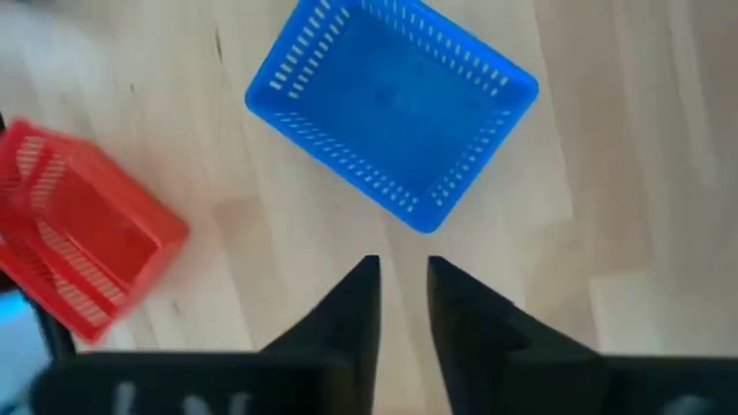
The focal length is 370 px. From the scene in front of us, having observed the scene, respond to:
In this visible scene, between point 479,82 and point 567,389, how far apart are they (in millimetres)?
237

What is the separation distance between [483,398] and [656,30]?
10.87 inches

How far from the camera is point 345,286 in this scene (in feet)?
0.260

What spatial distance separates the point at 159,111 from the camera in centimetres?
31.0

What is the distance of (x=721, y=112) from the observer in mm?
234

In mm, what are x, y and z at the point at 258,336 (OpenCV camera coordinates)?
(-89, 107, 307)

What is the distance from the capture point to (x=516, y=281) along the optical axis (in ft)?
0.869

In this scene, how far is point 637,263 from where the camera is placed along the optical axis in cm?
25.0

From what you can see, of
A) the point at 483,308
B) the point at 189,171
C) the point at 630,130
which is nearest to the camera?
the point at 483,308

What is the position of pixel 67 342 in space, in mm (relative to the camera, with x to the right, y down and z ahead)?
(-277, 127, 343)

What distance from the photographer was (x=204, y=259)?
31.1 cm

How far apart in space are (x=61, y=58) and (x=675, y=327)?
526 millimetres

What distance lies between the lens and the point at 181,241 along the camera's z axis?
305 mm

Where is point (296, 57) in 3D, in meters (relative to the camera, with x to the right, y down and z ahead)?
(-0.044, -0.095, 0.239)

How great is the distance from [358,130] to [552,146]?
0.446ft

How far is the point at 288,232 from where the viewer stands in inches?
11.59

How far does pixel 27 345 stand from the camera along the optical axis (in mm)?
336

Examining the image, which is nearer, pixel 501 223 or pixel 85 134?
pixel 501 223

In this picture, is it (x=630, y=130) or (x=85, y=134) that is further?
(x=85, y=134)

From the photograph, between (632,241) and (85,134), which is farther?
(85,134)

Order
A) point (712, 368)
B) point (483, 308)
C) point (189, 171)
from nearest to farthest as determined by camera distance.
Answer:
point (712, 368)
point (483, 308)
point (189, 171)

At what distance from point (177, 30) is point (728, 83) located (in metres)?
0.391

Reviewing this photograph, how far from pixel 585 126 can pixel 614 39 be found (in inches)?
2.26
